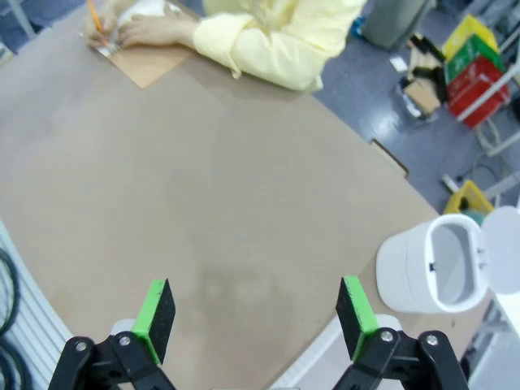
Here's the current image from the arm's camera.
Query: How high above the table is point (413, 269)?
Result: It's 10.8cm up.
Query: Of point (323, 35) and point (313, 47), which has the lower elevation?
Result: Point (313, 47) is lower.
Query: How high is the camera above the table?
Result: The camera is at 44.0cm.
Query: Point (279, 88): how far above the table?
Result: It's 0.0cm up.
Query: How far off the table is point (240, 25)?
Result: It's 7.7cm up.
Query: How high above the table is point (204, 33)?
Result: Its height is 6.4cm.
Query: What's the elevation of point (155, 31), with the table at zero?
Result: Its height is 4.7cm.
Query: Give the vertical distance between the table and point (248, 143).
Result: Its height is 0.0cm.
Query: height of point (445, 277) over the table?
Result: Its height is 4.6cm.
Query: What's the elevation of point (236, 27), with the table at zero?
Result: Its height is 7.7cm.
